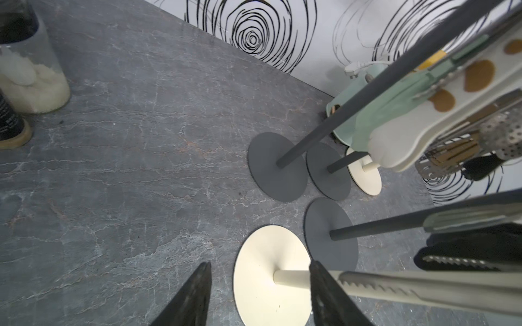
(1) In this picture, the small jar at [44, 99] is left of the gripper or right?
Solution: Left.
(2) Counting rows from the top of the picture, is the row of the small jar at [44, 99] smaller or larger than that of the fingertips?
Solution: Smaller.
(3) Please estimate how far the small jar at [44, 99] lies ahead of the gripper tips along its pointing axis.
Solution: ~151 millimeters.
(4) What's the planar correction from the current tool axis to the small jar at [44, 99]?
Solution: Left by 241 millimeters, up by 58 millimeters.
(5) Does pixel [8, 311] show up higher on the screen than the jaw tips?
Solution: No.
